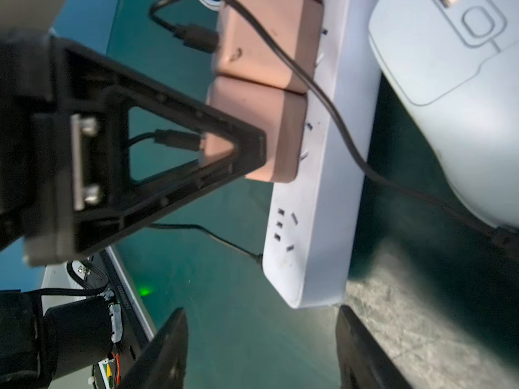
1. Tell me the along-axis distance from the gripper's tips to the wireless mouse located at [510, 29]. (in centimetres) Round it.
3
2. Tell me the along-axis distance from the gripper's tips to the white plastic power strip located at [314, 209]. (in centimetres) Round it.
4
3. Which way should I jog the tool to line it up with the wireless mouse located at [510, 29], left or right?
right
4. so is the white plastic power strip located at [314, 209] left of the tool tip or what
No.
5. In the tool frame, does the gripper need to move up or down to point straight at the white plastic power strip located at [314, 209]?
up
